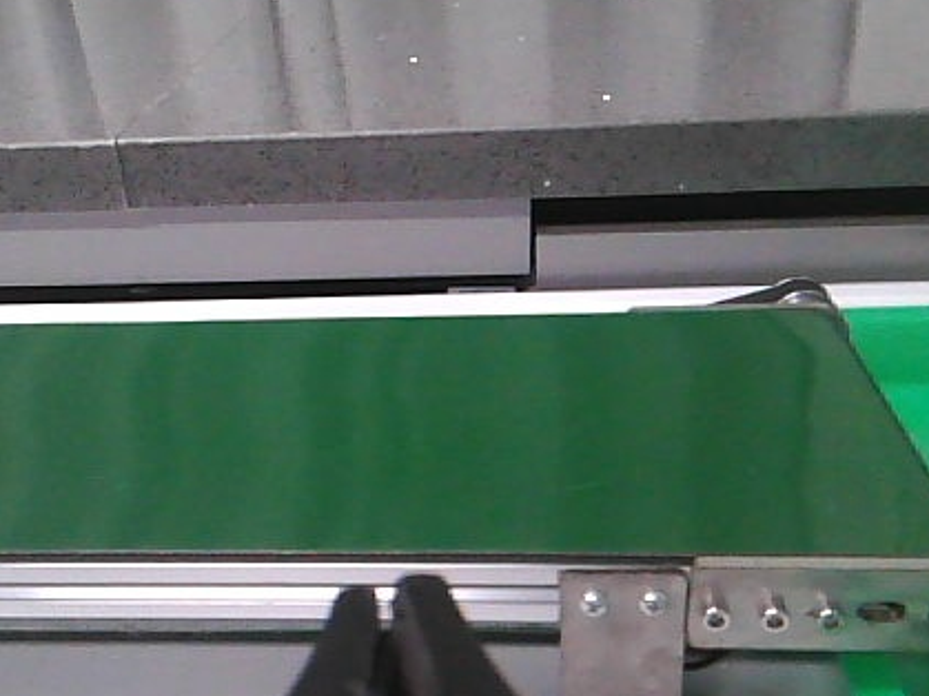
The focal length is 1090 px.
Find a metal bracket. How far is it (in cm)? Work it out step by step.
Pixel: (621, 615)
Opposite edges: (562, 662), (681, 662)
Apparent size = 681 - 562 = 119 px
Actual size ≈ 3.2 cm
Distance = focal length × actual size / apparent size = 1090 × 3.2 / 119 = 29.3 cm
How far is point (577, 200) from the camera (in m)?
0.607
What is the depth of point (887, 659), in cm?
30.3
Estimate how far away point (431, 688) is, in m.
0.089
